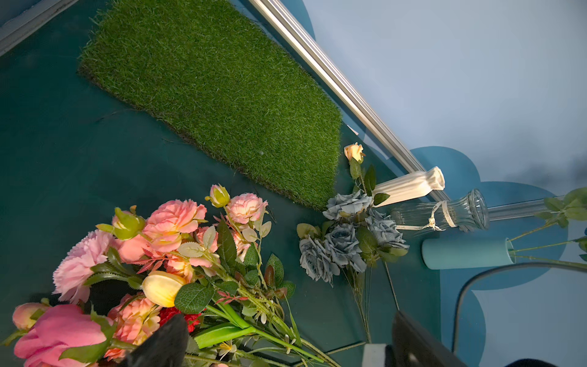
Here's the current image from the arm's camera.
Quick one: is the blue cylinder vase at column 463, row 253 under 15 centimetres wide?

Yes.

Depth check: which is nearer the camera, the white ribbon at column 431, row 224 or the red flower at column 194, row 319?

red flower

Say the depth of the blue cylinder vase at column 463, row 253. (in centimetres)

60.9

